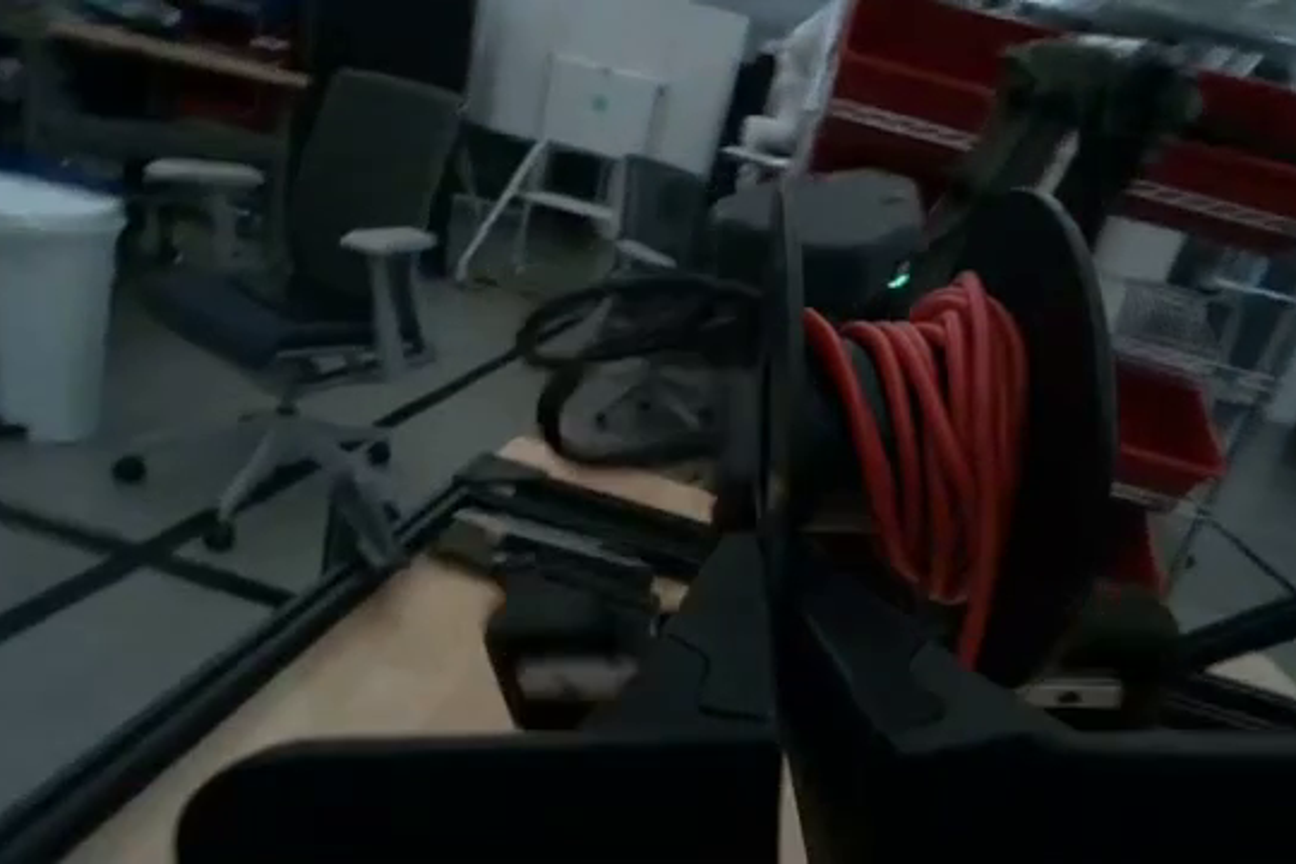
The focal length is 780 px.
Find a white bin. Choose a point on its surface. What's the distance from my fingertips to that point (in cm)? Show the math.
Where the fingertips would meet: pixel (775, 574), depth: about 11.0 cm
White bin: pixel (22, 231), depth: about 175.5 cm
Ahead = object depth - fingertip depth = 175.5 - 11.0 = 164.5 cm
Right of the fingertips: about -156.7 cm
Down from the fingertips: about -49.3 cm
Distance = sqrt(ahead^2 + right^2 + down^2) = sqrt(164.5^2 + (-156.7)^2 + (-49.3)^2) = 232.5 cm
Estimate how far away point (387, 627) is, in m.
0.457
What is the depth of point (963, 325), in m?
0.125
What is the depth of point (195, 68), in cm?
307.5
